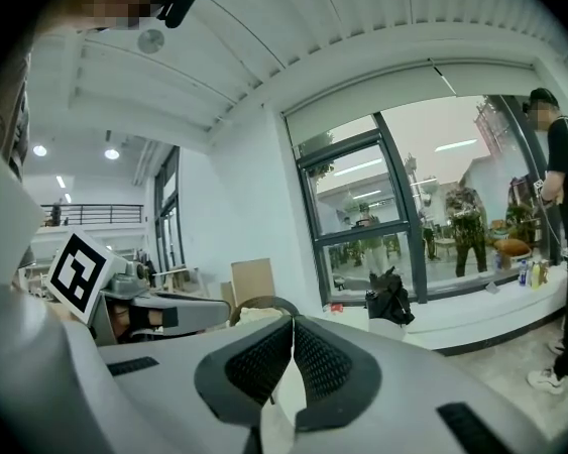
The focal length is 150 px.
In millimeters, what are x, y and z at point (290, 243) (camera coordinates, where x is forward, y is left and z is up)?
(1312, -52, -145)

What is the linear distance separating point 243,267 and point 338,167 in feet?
4.746

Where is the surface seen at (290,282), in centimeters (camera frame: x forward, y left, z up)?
(130.5, -5.1, -50.2)

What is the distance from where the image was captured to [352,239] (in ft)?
4.230

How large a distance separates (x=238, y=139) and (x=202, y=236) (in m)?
1.470

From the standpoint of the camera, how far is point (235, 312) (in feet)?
3.587

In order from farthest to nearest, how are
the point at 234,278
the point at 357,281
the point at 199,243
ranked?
1. the point at 199,243
2. the point at 234,278
3. the point at 357,281

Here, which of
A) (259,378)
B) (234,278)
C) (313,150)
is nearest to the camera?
(259,378)

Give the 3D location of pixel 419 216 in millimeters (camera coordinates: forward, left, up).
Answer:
(1001, -1116, 111)

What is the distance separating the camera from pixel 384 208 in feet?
3.840

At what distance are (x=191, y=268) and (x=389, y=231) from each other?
2929 mm

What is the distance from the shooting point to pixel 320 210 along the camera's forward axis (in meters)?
1.506

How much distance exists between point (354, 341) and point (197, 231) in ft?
8.694

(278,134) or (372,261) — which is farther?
(278,134)

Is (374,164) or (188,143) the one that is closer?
(374,164)

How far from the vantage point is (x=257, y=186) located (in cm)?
154.0

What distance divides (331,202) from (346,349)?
4.879 ft

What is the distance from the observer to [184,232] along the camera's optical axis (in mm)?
2625

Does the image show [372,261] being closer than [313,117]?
Yes

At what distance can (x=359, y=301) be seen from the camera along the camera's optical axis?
48.24 inches

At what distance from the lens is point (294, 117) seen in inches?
61.47

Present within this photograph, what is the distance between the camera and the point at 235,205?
173.6 centimetres

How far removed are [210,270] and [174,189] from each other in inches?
116.98
